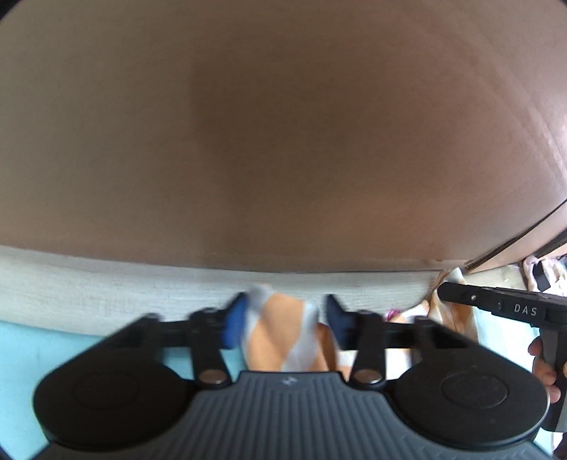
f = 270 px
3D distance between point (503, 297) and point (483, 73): 19 centimeters
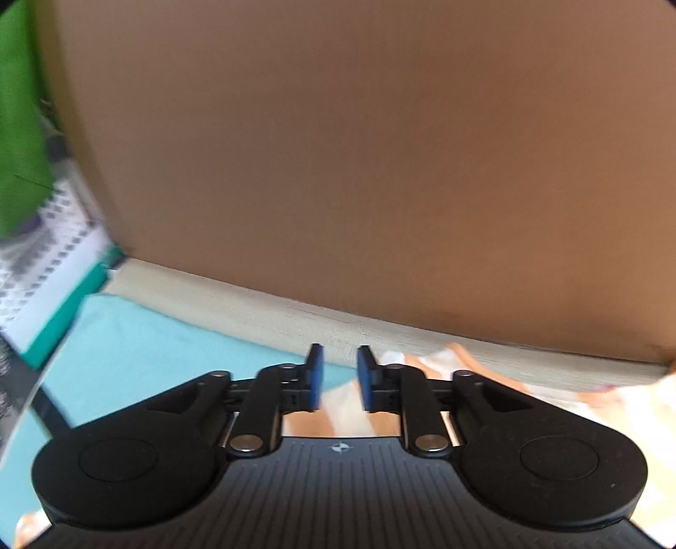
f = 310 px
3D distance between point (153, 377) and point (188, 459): 19 centimeters
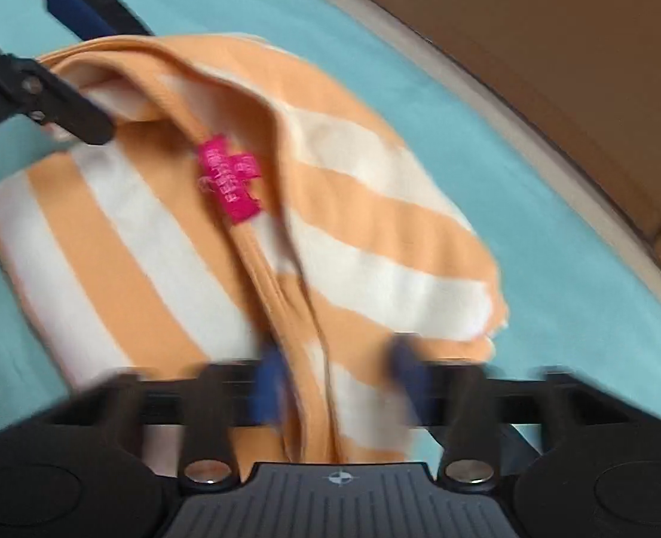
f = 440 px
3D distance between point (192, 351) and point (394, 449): 7 centimeters
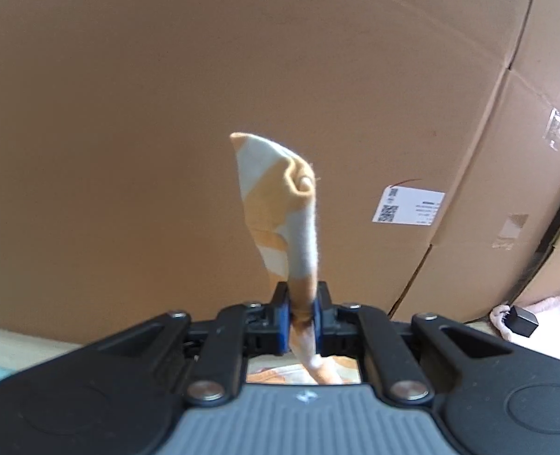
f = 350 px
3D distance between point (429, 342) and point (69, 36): 24 centimeters
